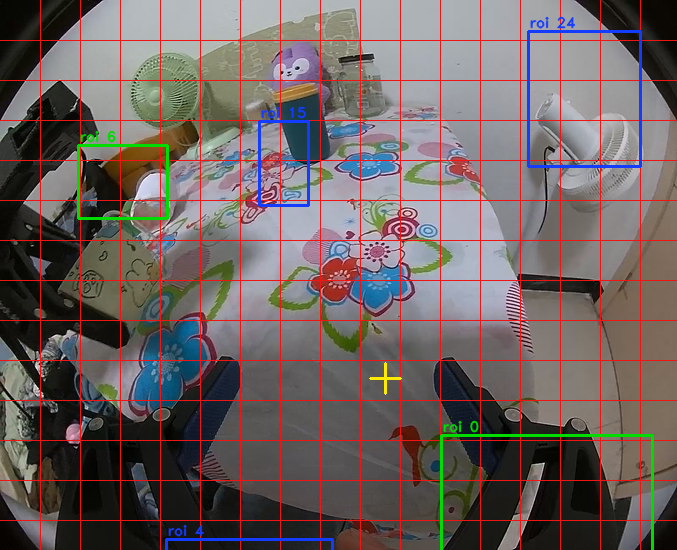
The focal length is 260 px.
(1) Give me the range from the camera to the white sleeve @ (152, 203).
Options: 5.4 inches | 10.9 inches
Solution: 10.9 inches
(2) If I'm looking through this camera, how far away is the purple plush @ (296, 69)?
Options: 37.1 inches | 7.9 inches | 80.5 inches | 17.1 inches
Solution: 17.1 inches
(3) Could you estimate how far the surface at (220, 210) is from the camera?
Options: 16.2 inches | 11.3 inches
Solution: 11.3 inches
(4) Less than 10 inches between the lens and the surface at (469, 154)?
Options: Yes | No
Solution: No
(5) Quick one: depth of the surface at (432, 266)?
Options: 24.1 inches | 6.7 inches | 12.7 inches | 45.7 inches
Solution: 6.7 inches
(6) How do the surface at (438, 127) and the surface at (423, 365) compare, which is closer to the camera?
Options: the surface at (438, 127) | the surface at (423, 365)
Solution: the surface at (423, 365)
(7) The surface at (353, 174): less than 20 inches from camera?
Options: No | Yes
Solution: Yes
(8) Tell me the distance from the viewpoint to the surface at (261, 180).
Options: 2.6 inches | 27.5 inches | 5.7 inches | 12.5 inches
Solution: 12.5 inches
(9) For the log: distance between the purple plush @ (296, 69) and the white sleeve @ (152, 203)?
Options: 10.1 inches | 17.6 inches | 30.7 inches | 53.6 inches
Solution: 17.6 inches
